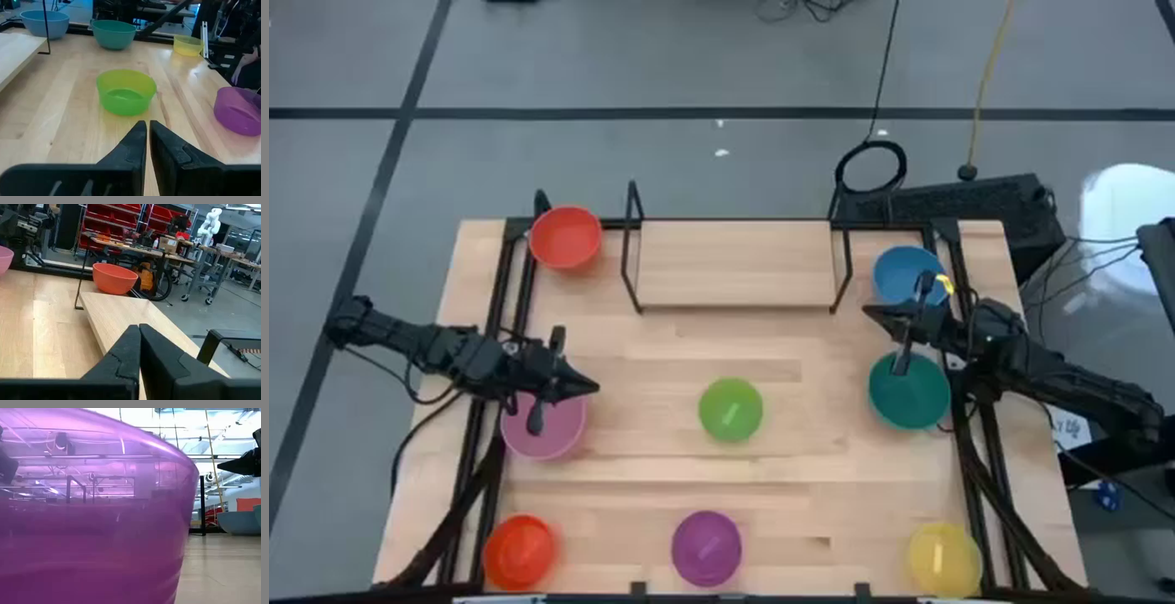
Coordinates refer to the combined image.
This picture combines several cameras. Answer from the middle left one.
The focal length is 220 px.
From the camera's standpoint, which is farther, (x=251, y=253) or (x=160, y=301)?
(x=251, y=253)

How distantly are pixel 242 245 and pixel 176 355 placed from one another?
5796 millimetres

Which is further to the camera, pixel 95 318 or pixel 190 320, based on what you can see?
pixel 190 320

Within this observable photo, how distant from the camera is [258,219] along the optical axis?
198.78 inches

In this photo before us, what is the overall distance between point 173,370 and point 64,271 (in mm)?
722

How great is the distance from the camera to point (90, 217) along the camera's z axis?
3369mm

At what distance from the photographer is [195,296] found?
162.16 inches

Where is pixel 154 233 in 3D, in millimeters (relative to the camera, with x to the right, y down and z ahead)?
(393, -1138, 3694)

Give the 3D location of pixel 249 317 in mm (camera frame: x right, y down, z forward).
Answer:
(1968, 264, 3806)

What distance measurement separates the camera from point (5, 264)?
52.9cm

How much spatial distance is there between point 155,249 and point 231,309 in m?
1.73

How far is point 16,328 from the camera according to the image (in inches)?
15.64

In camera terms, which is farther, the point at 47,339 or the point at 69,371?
the point at 47,339

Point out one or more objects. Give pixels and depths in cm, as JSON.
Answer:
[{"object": "shelf board", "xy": [128, 318], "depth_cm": 46.2}]

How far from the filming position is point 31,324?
0.42m

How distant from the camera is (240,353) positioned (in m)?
2.49

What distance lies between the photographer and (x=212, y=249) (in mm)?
3472

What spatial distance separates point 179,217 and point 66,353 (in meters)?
3.79
